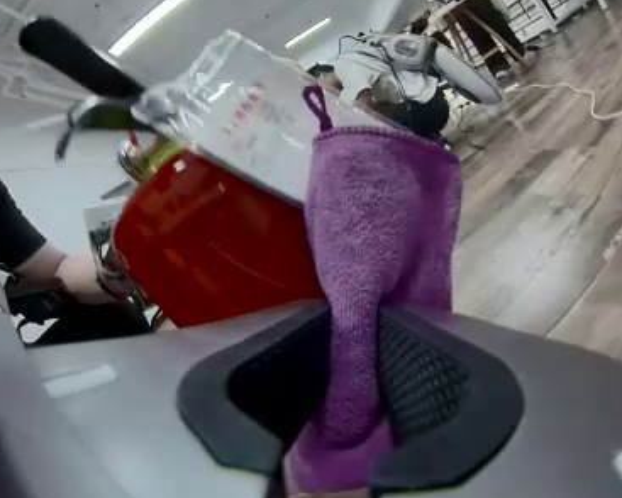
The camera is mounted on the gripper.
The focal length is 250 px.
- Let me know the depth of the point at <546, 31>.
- 5.0 feet.
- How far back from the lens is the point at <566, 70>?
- 2.3 feet.
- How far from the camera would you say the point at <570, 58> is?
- 2.4 feet.
